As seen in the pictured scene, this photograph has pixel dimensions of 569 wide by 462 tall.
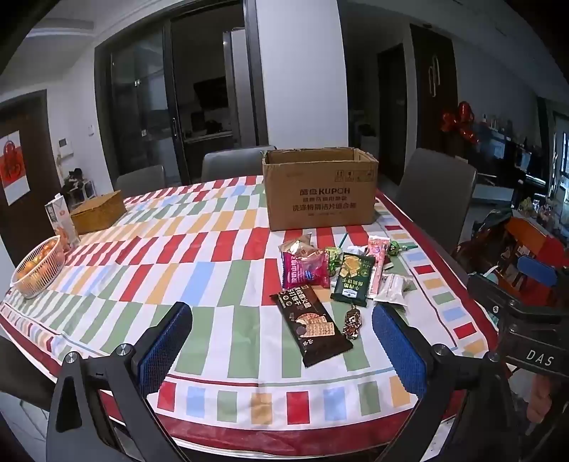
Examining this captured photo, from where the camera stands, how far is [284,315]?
0.27 metres

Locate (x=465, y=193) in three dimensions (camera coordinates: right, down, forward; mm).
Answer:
(657, -171, 562)

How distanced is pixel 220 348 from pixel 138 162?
81.30 inches

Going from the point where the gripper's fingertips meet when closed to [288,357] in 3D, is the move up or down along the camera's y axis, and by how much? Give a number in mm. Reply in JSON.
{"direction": "down", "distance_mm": 100}

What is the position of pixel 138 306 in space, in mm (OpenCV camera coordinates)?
(-246, 112, 304)

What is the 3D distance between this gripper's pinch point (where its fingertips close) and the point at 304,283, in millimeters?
202

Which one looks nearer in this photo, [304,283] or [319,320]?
[319,320]

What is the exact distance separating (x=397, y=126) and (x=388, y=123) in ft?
0.99

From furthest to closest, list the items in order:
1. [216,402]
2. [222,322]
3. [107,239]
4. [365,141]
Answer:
[365,141] → [107,239] → [222,322] → [216,402]

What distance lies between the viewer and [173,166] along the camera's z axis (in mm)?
1685

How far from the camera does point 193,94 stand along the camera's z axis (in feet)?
9.09

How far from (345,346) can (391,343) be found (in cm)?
16.7

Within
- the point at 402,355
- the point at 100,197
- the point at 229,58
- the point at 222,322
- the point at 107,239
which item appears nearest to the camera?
the point at 402,355

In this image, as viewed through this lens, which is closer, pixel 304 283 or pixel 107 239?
pixel 304 283

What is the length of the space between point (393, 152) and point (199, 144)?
123.05 inches

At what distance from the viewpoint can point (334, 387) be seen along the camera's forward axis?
7.49 inches

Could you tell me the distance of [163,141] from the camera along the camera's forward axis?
1547mm

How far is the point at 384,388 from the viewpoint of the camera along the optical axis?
0.18 metres

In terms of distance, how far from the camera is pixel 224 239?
1.528 ft

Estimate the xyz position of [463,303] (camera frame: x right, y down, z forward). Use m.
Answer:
(0.287, 0.098, 0.246)

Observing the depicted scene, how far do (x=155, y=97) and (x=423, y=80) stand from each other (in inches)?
108.57

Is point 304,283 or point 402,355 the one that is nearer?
point 402,355

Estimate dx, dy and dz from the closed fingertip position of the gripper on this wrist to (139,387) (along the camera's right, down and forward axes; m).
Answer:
(-0.047, 0.013, -0.082)

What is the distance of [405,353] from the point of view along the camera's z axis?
0.07 m

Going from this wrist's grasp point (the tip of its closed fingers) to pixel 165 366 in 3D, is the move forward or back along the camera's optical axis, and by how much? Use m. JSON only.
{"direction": "back", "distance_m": 0.060}

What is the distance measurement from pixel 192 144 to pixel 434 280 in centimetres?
385.9

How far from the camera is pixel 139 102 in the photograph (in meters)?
1.31
